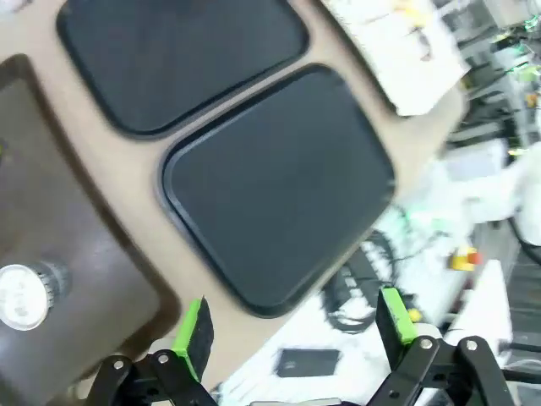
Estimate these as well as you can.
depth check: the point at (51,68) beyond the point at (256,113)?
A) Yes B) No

B

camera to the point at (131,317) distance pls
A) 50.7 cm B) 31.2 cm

B

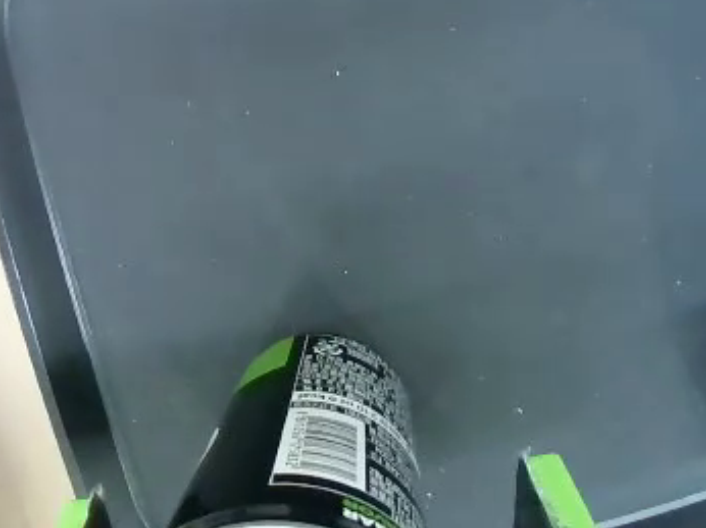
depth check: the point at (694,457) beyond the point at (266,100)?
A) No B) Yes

B

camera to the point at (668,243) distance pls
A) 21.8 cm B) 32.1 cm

A

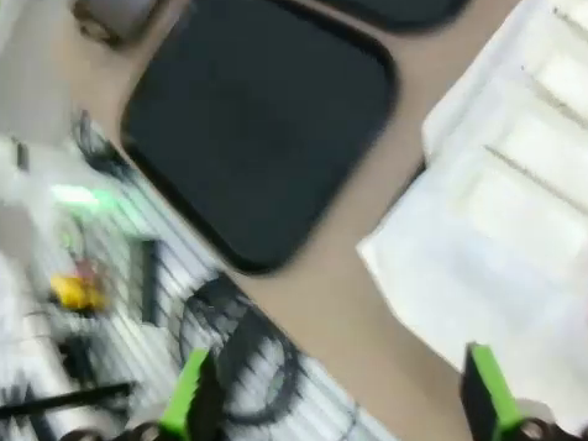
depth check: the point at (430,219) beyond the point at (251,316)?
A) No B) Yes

A

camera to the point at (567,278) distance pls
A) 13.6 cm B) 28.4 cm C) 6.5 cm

B

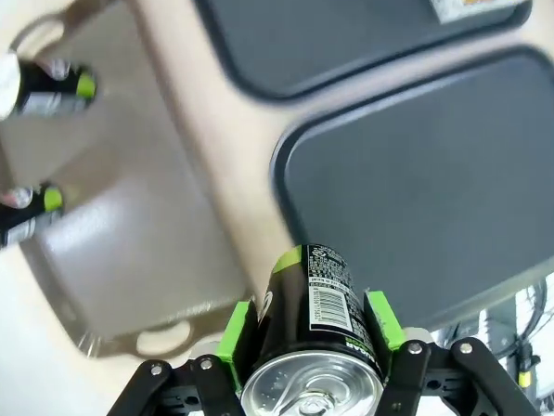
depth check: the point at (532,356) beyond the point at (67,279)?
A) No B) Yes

B

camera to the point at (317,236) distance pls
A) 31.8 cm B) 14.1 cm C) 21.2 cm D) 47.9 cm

A

